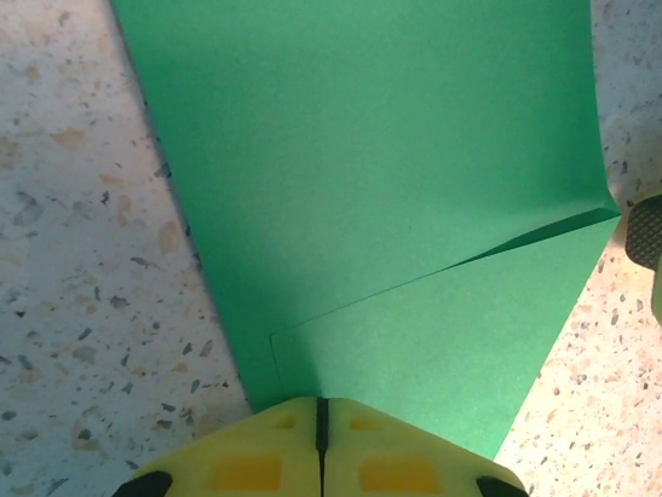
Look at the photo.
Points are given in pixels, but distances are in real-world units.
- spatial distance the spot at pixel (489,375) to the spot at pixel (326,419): 0.050 meters
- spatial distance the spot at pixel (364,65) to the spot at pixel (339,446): 0.066 meters
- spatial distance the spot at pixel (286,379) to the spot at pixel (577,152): 0.085 meters
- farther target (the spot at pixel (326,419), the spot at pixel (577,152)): the spot at pixel (577,152)
